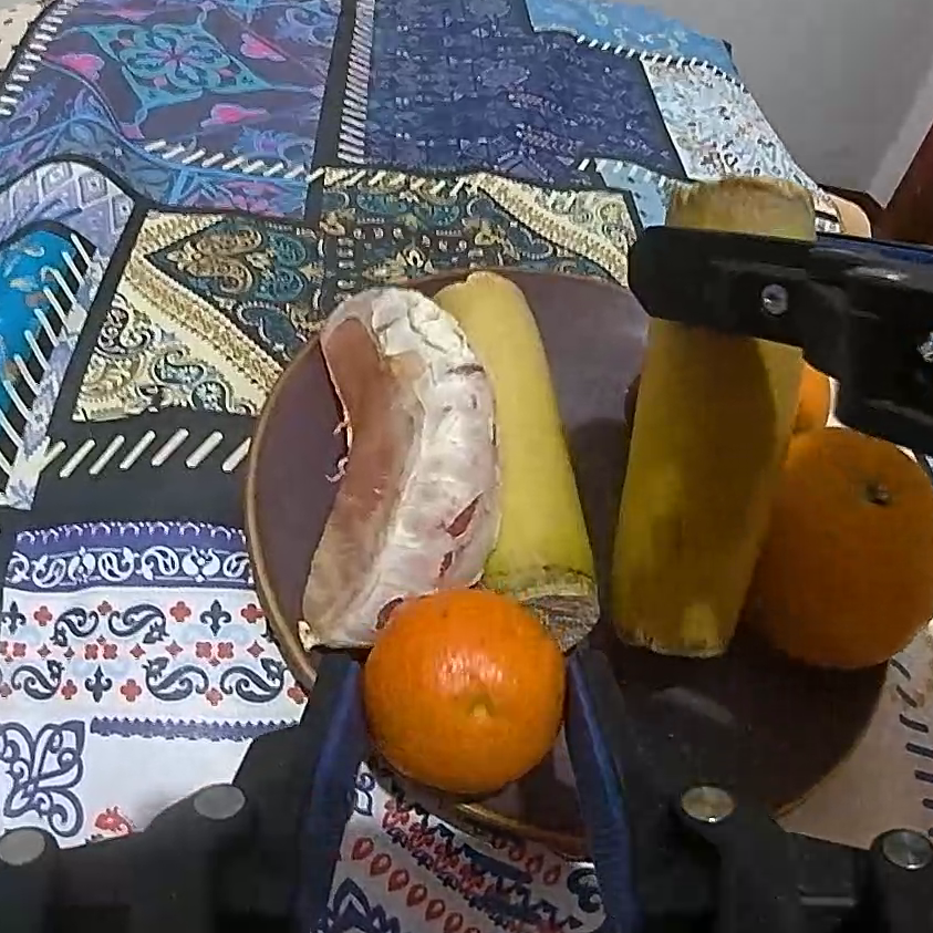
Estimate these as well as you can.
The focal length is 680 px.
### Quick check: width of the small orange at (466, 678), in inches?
1.4 in

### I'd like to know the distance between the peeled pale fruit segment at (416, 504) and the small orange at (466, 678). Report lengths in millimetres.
36 mm

